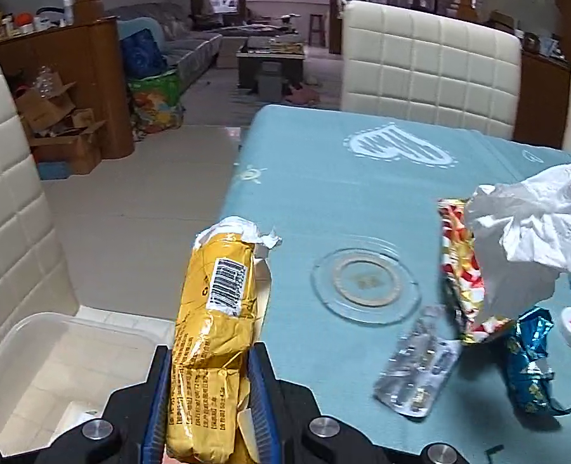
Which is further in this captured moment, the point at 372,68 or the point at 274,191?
the point at 372,68

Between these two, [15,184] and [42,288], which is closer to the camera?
[15,184]

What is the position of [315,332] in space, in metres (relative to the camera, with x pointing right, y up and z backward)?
(0.021, -0.067, -0.256)

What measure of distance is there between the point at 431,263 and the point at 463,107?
553 millimetres

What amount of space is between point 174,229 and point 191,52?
240.1cm

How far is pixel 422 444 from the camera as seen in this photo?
19.1 centimetres

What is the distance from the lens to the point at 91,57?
5.977ft

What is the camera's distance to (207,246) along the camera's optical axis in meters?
0.13

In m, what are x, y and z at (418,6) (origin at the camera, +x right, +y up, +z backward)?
(1.699, 2.658, -3.923)

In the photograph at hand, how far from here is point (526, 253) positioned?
14.1 centimetres

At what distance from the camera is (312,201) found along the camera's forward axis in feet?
1.29

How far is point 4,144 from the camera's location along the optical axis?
0.41 m

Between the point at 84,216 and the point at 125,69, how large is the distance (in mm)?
1247

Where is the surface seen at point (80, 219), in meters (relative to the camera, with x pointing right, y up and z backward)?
(-0.958, 0.072, -1.660)

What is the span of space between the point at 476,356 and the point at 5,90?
1.951ft

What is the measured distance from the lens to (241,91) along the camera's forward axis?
133.16 inches

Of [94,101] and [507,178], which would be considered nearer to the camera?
[507,178]

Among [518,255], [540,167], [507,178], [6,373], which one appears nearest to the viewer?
[518,255]

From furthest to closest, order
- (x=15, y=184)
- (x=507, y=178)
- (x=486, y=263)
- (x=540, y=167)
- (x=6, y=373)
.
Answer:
1. (x=540, y=167)
2. (x=507, y=178)
3. (x=15, y=184)
4. (x=6, y=373)
5. (x=486, y=263)

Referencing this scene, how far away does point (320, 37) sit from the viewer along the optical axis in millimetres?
5399

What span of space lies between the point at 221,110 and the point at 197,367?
119.21 inches

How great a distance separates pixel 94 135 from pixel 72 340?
1.94 metres

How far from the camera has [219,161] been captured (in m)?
2.18
